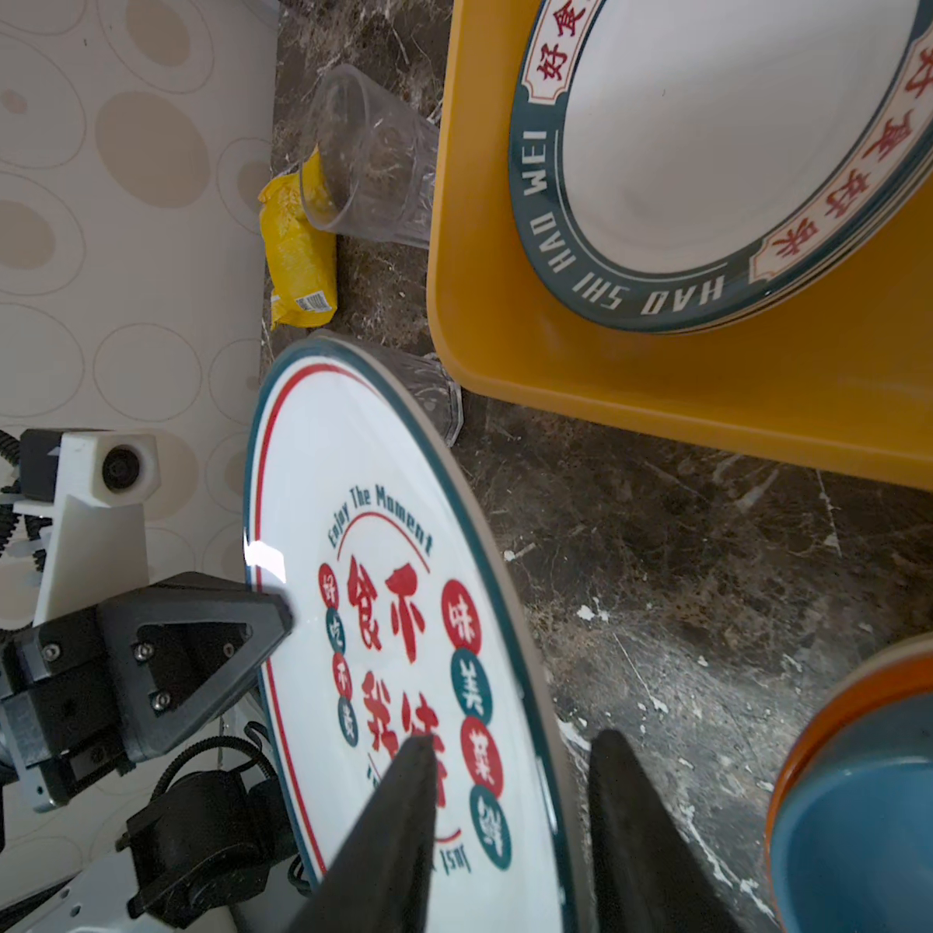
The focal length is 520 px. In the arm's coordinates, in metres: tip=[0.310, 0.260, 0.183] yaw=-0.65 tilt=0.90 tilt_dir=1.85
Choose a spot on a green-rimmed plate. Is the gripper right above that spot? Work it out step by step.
Green-rimmed plate: pixel (721, 138)
Where the gripper would land: (803, 600)
Error right in the picture ~ -0.018 m
Error up in the picture ~ 0.176 m
Picture right, in the arm's axes = (cos(yaw), sin(yaw)) = (cos(-0.65), sin(-0.65)) = (0.796, -0.605)
Picture up, in the arm's axes = (-sin(yaw), cos(yaw)) = (0.605, 0.796)
Move = error right * picture right + error up * picture up = -0.018 * (0.796, -0.605) + 0.176 * (0.605, 0.796) = (0.092, 0.151) m
Goal = tip + move = (0.310, 0.260) + (0.092, 0.151) = (0.402, 0.411) m
Distance to move = sqrt(0.092**2 + 0.151**2) = 0.177 m
Lined up (within 0.02 m)? 0.177 >= 0.02, so no
